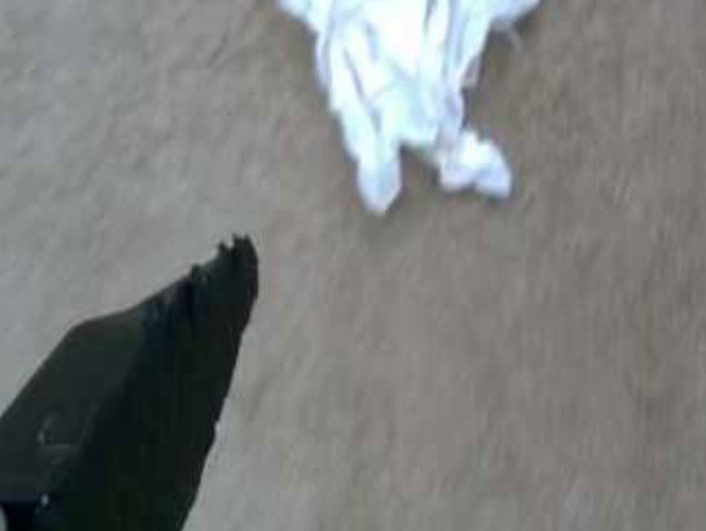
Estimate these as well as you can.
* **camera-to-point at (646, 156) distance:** 25.7 centimeters
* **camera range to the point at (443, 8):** 26.9 centimeters
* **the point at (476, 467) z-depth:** 25.6 centimeters
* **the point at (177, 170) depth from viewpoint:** 29.6 centimeters
